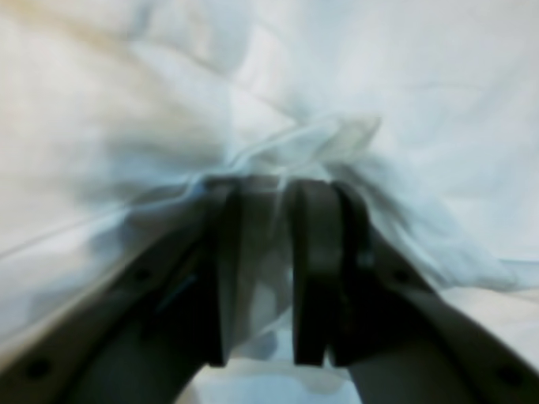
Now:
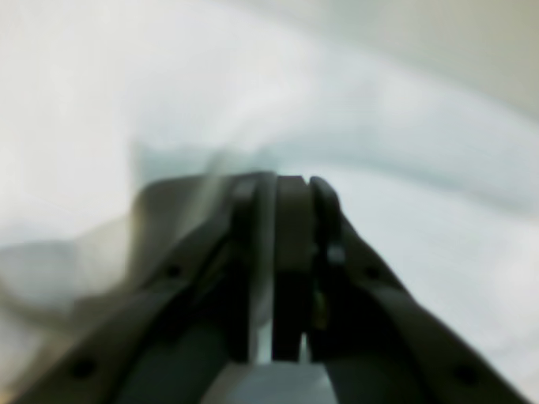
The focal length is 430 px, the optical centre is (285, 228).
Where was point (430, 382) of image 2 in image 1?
on the gripper
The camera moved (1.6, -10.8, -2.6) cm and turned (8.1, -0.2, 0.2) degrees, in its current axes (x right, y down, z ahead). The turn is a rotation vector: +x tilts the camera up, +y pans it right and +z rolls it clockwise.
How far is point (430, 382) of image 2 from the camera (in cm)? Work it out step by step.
Match in image 1: it moves with the camera, so can't triangulate
Depth: about 6.0 cm
